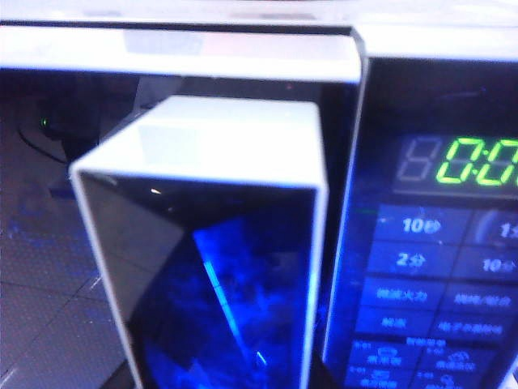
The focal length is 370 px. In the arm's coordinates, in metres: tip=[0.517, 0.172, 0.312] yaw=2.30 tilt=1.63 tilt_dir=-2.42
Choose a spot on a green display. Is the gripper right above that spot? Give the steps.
Green display: pixel (477, 163)
Going straight down, the gripper lands at: (229, 336)
Error right in the picture ≈ 0.069 m
Error up in the picture ≈ 0.029 m
Picture right, in the arm's axes = (cos(yaw), sin(yaw)) = (cos(2.30), sin(2.30)) = (-0.666, 0.746)
Picture up, in the arm's axes = (-sin(yaw), cos(yaw)) = (-0.746, -0.666)
Move = error right * picture right + error up * picture up = 0.069 * (-0.666, 0.746) + 0.029 * (-0.746, -0.666) = (-0.068, 0.032) m
New position = tip + move = (0.517, 0.172) + (-0.068, 0.032) = (0.449, 0.204) m
Distance to move = sqrt((-0.068)^2 + 0.032^2) = 0.075 m
Lined up (within 0.02 m)? 0.075 >= 0.02, so no
